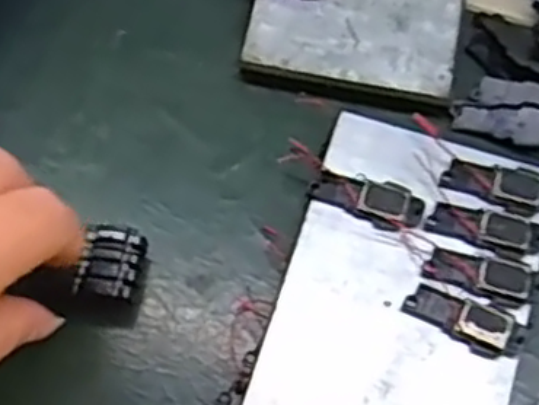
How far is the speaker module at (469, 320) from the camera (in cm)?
29.1
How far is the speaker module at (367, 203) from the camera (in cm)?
31.0
